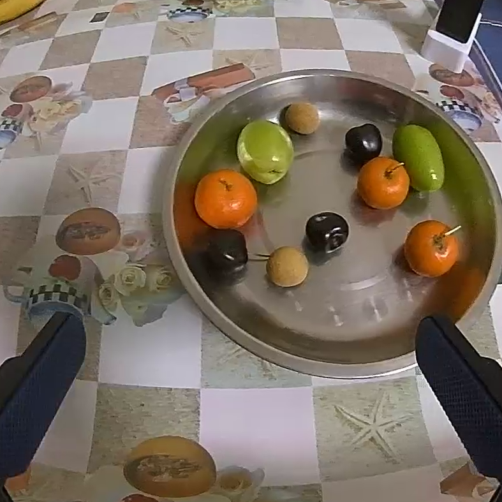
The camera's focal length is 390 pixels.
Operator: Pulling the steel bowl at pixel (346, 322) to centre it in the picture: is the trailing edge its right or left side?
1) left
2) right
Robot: 2) right
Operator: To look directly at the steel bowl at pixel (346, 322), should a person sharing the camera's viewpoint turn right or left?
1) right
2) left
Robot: 1) right
